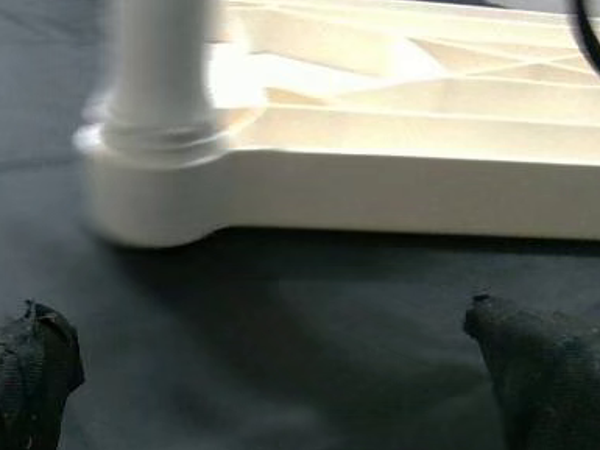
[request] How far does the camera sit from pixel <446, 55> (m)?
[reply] around 0.374 meters
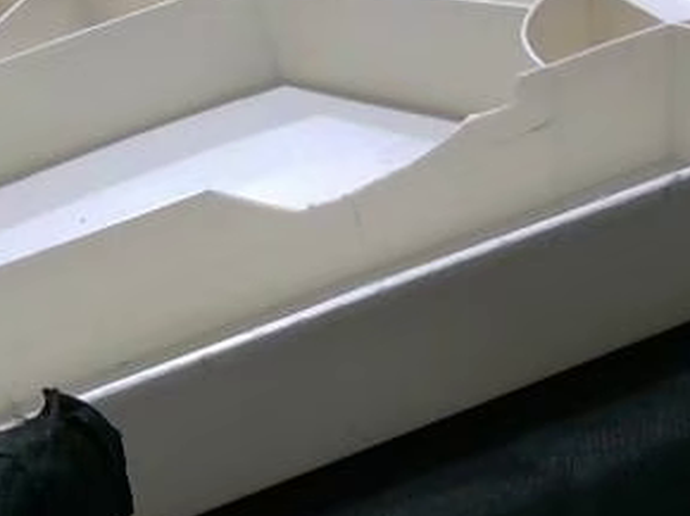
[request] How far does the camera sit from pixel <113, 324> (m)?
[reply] around 0.170 meters
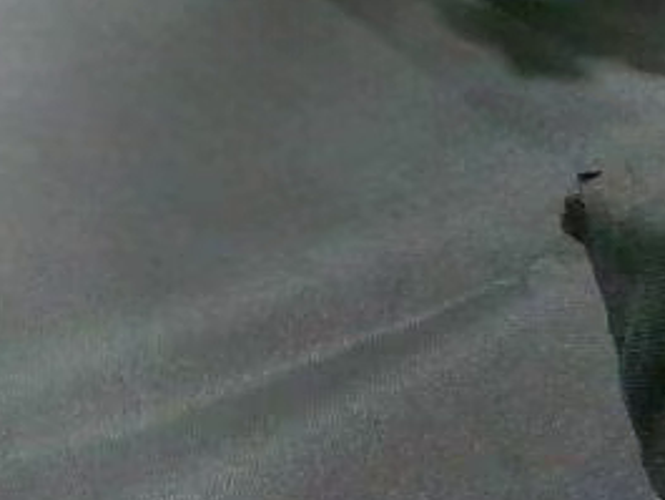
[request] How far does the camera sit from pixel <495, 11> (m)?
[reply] around 0.287 meters
